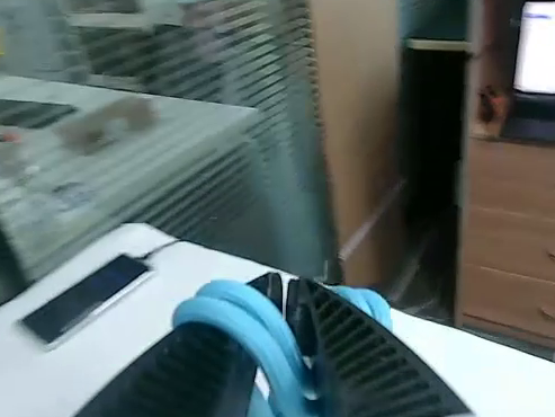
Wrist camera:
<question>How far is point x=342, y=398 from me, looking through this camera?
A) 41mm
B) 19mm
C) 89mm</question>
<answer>C</answer>
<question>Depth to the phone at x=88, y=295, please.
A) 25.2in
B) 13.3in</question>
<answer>A</answer>
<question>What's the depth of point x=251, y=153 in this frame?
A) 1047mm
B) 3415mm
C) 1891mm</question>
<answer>A</answer>
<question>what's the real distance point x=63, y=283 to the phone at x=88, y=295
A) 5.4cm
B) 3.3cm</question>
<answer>A</answer>
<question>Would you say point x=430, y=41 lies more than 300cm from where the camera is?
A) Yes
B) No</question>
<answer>B</answer>
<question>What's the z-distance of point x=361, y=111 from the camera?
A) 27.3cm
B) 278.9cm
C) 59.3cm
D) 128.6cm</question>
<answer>D</answer>
